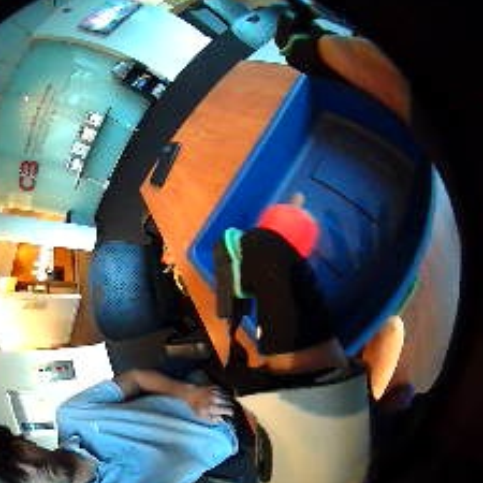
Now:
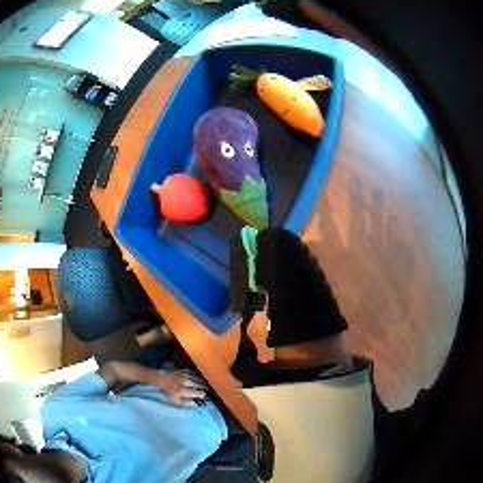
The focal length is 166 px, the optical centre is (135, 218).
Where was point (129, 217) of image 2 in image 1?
[205, 237]
